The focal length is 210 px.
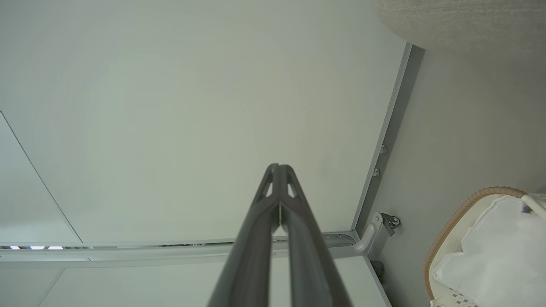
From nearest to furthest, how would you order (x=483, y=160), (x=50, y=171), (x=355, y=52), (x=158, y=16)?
(x=483, y=160) < (x=158, y=16) < (x=355, y=52) < (x=50, y=171)

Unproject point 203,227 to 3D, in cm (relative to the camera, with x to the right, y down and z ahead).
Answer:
(-28.5, 30.8, 86.1)

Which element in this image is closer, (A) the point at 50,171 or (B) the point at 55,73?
(B) the point at 55,73

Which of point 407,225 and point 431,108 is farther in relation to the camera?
point 407,225

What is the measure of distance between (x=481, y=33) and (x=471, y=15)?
1.9 centimetres

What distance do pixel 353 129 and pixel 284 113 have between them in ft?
0.799

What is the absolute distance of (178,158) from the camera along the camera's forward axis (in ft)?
2.272

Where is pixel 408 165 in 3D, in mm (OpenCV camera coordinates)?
(450, 40, 687)

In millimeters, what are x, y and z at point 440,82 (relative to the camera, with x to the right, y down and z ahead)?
(456, -193, 552)

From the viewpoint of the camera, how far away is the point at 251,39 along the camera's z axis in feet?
1.795

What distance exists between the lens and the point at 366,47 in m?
0.575

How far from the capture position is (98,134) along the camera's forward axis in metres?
0.623

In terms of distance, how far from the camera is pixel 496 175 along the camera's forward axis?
41.8 centimetres

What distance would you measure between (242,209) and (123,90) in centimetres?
55.8

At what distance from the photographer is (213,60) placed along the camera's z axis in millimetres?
564

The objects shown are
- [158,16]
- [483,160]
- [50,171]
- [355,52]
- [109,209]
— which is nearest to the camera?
[483,160]

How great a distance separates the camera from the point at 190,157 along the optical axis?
2.279 ft

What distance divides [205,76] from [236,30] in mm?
147

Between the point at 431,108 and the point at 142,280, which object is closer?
the point at 431,108

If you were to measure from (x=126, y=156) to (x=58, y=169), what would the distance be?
0.236 m

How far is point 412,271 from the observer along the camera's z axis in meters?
0.669

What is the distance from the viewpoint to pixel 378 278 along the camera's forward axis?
0.738 metres

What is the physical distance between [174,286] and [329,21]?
941 millimetres
